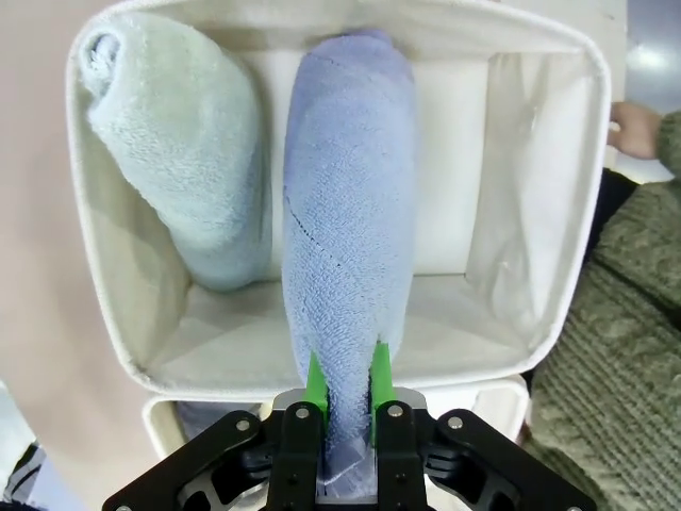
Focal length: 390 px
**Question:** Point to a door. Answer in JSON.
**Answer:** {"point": null}

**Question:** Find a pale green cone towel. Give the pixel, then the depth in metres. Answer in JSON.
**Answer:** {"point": [180, 148], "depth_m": 0.136}

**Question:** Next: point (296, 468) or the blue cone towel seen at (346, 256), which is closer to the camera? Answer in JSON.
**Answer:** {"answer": "point (296, 468)"}

